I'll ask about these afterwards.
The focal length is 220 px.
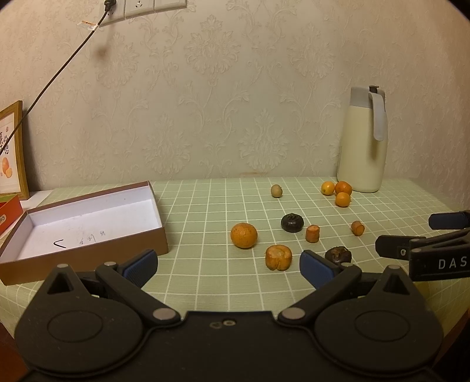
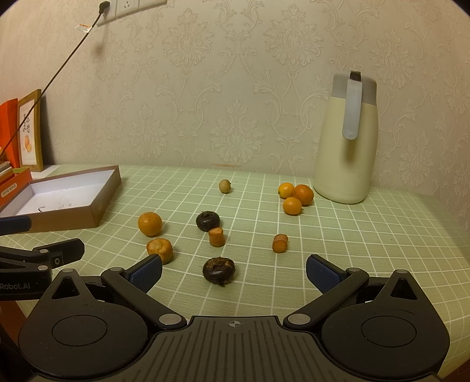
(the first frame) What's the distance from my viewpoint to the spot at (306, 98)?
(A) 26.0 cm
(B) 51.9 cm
B

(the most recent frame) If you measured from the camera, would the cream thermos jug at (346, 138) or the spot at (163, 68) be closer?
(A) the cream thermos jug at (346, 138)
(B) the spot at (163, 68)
A

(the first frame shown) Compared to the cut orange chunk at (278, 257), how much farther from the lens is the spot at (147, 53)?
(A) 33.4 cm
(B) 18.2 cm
B

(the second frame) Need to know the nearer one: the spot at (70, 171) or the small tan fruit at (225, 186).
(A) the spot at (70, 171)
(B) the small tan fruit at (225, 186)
B

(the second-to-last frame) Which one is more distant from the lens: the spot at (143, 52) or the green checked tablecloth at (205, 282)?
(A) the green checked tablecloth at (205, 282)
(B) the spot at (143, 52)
B

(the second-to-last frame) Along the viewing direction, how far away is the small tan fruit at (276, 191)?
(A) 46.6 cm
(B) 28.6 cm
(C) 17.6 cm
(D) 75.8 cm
A

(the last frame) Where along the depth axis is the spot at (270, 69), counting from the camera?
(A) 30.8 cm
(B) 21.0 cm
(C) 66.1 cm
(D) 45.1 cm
D

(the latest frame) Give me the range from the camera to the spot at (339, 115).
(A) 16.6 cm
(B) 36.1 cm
B

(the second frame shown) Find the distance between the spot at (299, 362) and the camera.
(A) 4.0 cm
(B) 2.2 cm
A

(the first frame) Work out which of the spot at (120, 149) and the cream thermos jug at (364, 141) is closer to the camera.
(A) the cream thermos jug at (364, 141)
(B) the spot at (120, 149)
A

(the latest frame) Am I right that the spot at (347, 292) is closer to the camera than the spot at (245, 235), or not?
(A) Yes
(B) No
A

